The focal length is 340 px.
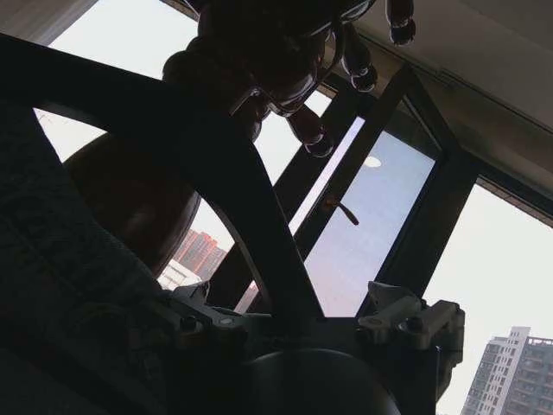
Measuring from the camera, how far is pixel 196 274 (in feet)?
3.354

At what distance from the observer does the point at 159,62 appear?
1292 millimetres

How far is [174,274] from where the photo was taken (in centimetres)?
101.6

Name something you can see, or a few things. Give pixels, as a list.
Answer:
- black hanger (217,181)
